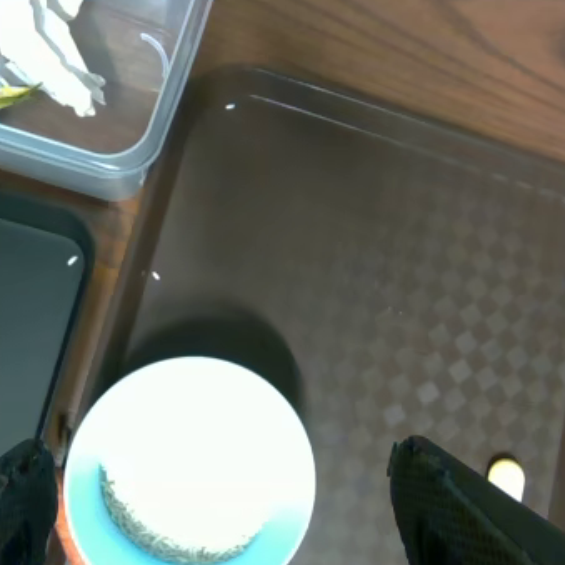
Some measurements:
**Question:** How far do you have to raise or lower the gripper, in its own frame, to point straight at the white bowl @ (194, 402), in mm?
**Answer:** 123 down

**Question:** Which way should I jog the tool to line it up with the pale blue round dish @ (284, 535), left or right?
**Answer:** right

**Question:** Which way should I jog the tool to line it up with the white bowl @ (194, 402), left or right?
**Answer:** left

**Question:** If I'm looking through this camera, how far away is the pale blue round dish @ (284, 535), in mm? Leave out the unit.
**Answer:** 273

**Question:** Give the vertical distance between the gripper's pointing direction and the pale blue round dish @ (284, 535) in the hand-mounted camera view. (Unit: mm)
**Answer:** 166 down

